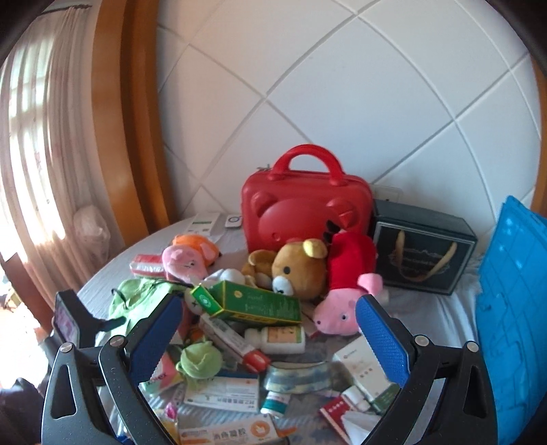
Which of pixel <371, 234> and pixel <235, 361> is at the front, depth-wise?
pixel <235, 361>
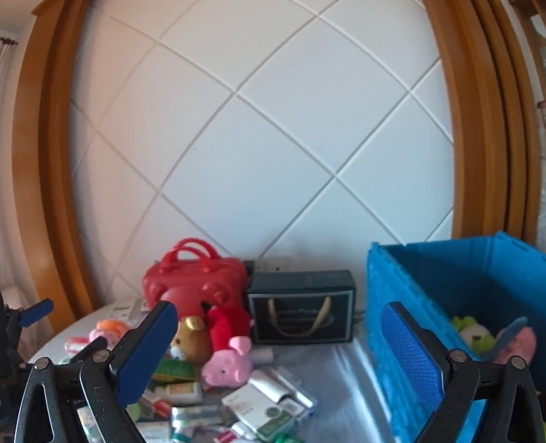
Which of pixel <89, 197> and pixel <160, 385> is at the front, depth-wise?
pixel <160, 385>
